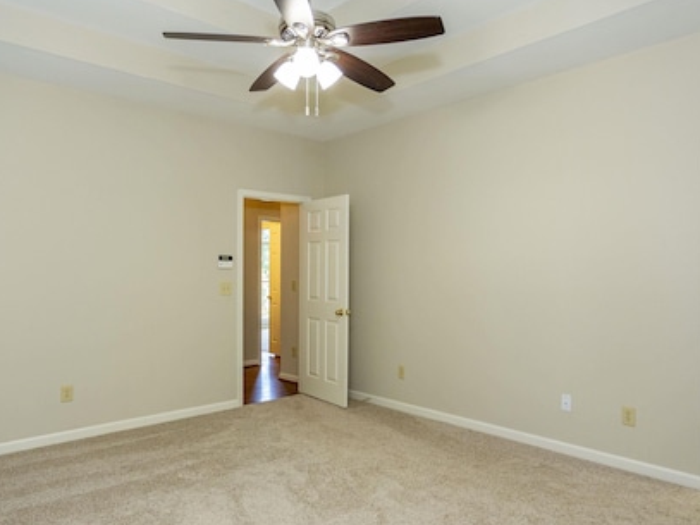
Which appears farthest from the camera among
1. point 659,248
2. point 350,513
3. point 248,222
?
point 248,222

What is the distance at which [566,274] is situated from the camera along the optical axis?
356 cm

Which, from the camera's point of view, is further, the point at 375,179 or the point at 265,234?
the point at 265,234

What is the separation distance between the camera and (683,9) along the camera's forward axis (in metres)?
2.75

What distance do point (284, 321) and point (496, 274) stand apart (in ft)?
11.4

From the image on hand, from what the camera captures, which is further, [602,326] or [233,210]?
[233,210]

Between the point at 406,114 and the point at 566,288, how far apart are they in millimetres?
2109

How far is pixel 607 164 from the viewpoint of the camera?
337 cm

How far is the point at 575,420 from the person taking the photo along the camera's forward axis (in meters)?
3.49

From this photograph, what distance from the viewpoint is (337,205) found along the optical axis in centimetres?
493

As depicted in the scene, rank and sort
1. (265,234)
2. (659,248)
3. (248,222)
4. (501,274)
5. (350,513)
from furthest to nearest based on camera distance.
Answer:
(265,234), (248,222), (501,274), (659,248), (350,513)

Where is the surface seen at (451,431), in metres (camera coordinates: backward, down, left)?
(-4.04, 1.37, -0.82)

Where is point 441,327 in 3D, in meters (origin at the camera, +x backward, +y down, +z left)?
(-4.36, 0.57, -0.79)

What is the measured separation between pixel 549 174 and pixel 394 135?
1.63m

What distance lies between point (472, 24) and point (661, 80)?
1219 mm

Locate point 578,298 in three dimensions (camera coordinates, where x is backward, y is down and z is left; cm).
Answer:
(-349, 26, -159)

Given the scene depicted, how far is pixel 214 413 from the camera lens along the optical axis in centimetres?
453

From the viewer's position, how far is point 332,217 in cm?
502

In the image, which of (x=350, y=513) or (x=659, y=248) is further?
(x=659, y=248)

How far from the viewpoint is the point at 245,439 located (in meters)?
3.84

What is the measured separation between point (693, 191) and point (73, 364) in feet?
14.5

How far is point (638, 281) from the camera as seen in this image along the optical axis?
10.6 feet

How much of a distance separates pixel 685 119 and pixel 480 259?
163 centimetres
